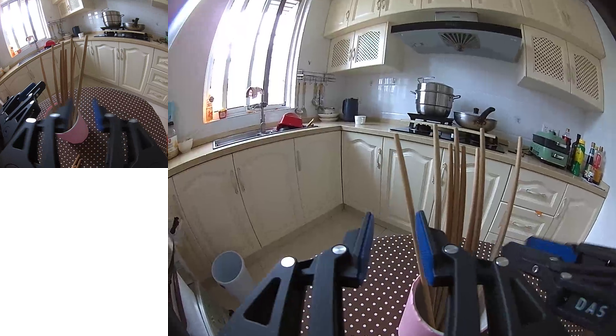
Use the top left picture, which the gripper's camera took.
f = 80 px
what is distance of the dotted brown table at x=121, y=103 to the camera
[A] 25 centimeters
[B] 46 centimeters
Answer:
[A] 25 centimeters
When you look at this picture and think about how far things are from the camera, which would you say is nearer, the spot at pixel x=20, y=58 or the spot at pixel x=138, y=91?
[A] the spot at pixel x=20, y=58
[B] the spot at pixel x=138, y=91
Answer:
[B] the spot at pixel x=138, y=91
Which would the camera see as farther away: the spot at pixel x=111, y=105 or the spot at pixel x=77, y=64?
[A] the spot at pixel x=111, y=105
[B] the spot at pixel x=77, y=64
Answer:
[B] the spot at pixel x=77, y=64
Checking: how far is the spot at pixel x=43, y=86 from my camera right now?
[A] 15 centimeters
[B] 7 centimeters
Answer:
[A] 15 centimeters
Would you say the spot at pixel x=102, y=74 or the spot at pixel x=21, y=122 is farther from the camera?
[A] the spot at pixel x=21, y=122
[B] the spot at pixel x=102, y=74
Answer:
[B] the spot at pixel x=102, y=74
